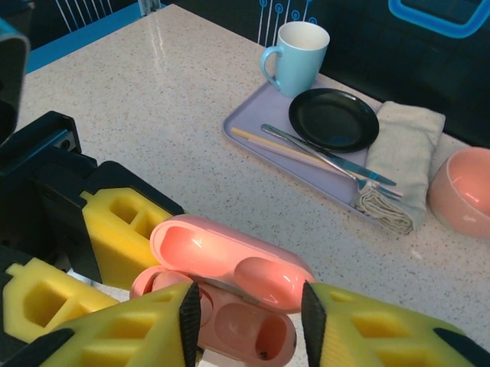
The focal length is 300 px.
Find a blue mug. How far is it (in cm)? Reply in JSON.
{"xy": [303, 41], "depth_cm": 50.3}
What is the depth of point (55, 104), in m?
0.51
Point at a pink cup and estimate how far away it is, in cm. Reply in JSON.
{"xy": [446, 200], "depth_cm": 37.5}
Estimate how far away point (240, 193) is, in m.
0.43
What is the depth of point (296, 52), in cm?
45.7
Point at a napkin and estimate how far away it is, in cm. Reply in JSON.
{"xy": [400, 153], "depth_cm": 45.6}
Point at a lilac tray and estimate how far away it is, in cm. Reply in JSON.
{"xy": [266, 107], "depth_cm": 52.5}
